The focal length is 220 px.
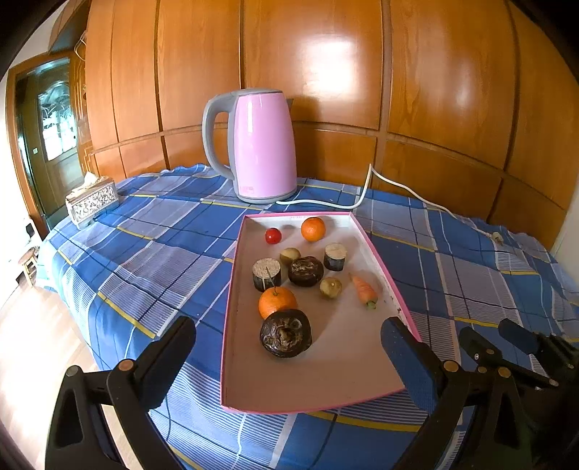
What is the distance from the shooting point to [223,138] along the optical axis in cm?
61.9

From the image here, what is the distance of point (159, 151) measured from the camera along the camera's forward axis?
2.375 ft

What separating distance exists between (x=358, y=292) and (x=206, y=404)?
0.21m

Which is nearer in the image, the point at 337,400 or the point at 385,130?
the point at 337,400

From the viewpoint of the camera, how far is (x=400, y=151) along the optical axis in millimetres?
472

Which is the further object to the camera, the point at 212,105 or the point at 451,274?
the point at 212,105

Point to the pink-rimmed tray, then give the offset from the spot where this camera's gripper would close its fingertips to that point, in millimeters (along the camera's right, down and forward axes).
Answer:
(232, 289), offset (-62, 8, 113)

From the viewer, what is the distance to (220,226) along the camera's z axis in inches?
15.86

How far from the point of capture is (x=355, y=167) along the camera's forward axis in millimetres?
544

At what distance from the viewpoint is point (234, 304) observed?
0.800 feet

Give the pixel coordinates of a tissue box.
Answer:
(92, 201)

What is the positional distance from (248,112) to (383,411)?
1.603 feet

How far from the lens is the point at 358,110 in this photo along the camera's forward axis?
451mm

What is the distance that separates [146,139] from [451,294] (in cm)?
108.9

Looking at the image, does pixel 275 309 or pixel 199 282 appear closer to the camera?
pixel 275 309

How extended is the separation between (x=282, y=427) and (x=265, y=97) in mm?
489

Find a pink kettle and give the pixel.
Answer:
(262, 145)

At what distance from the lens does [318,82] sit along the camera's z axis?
0.44 m

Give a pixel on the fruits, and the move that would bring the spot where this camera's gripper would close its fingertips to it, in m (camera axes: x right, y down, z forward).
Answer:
[278, 302], offset (-0.009, 0.016, 0.088)

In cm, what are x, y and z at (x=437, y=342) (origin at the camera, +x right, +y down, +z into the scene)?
(18.0, 10.9, 20.6)

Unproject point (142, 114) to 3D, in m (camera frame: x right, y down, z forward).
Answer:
(-0.595, -0.564, 0.637)
